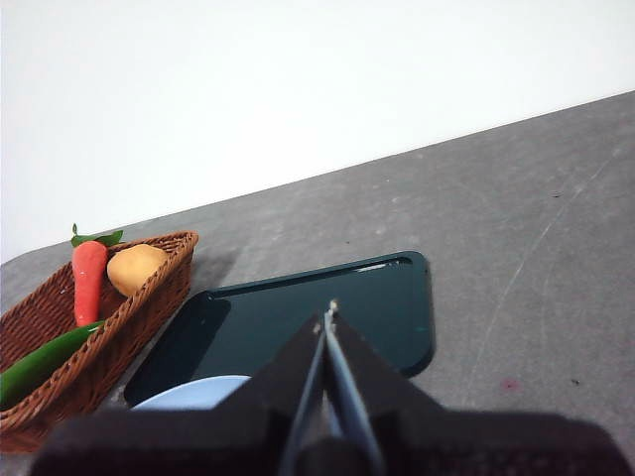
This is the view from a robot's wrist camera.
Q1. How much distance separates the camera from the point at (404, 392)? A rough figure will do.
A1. about 8 cm

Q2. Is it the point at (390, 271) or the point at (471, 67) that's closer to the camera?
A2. the point at (390, 271)

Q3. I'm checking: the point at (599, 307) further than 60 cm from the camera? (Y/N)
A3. N

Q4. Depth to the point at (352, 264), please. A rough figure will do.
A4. about 46 cm

